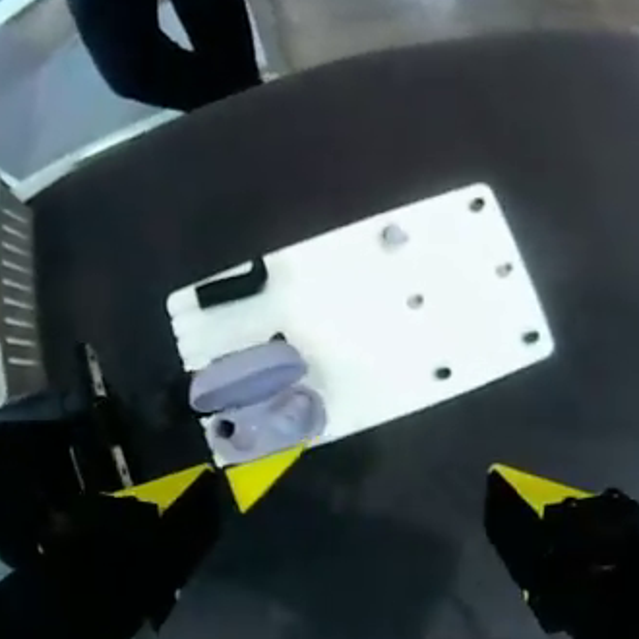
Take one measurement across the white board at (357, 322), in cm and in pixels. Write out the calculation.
True size ≈ 15.7 cm
Endpoints: (326, 235), (392, 419)
Size in the image = √((392 − 326)² + (419 − 235)²) = 195 px
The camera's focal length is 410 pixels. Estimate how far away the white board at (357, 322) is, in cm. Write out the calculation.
Depth = focal length × true size ÷ size in the image = 410 × 15.7 ÷ 195 = 33.0 cm
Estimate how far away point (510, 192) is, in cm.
33.8
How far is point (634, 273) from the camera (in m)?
0.328
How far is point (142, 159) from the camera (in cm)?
34.6
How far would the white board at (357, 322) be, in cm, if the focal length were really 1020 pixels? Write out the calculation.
Depth = focal length × true size ÷ size in the image = 1020 × 15.7 ÷ 195 = 82.1 cm
